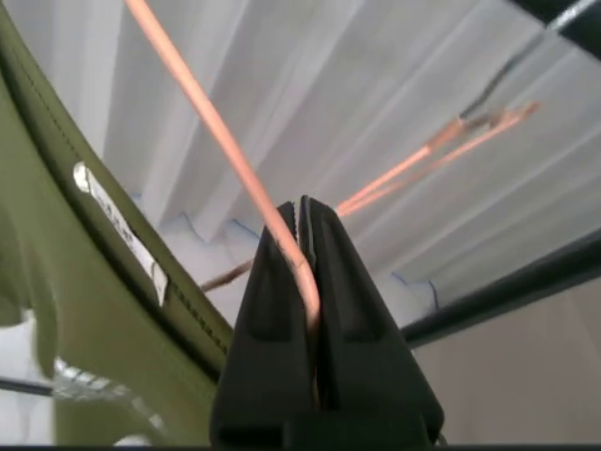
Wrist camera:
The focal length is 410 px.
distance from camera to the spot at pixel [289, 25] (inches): 29.8
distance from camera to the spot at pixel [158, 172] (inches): 41.3
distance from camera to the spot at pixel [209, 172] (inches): 41.2
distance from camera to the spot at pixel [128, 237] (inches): 5.2
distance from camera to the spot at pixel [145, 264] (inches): 5.2
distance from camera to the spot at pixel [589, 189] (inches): 48.6
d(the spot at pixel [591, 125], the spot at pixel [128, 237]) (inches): 46.8
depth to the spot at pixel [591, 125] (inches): 40.3
